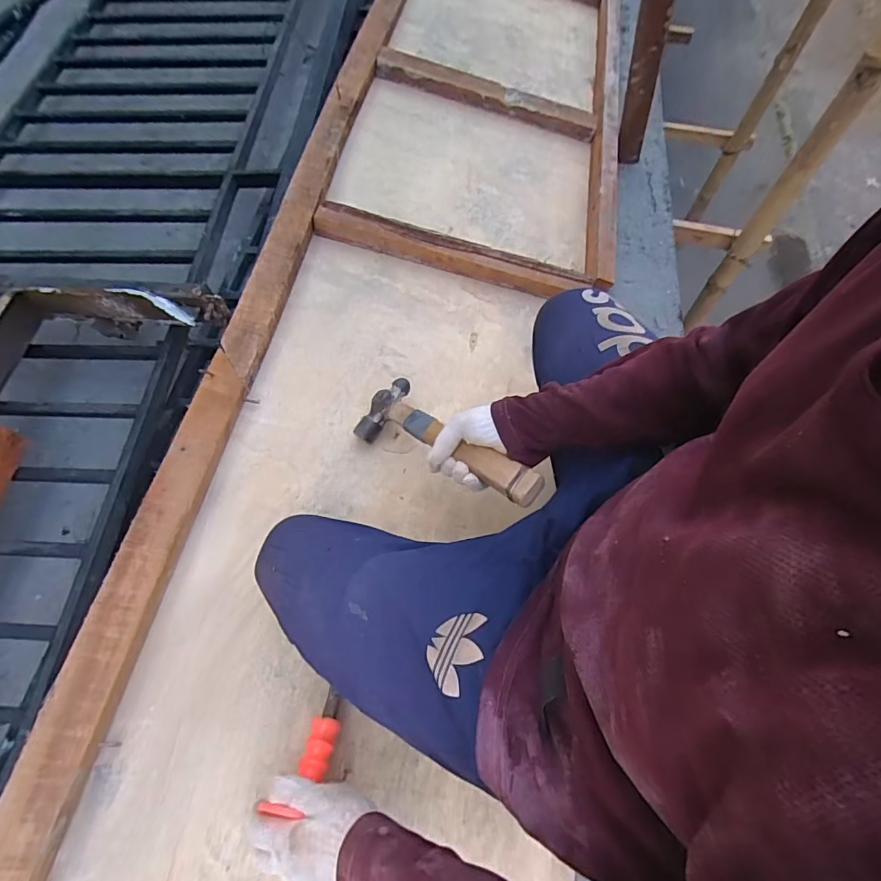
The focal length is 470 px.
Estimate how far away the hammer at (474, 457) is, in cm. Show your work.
Opposite edges: (371, 402), (536, 498)
Actual size parallel to the image plane ≈ 24.5 cm
Size in pixels = √((536 - 371)² + (498 - 402)²) = 191 px
Depth = focal length × actual size / size in pixels = 470 × 24.5 / 191 = 60.3 cm
